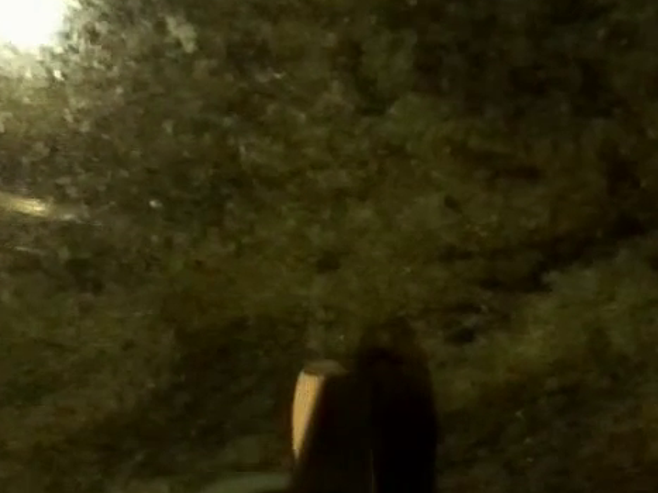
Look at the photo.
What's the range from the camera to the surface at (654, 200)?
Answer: 12.1 inches.
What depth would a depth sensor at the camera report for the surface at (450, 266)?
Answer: 12.7 inches.
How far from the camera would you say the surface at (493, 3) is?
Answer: 11.6 inches.
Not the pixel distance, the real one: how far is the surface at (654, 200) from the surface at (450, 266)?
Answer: 2.6 inches.
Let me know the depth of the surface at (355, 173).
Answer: 12.4 inches.
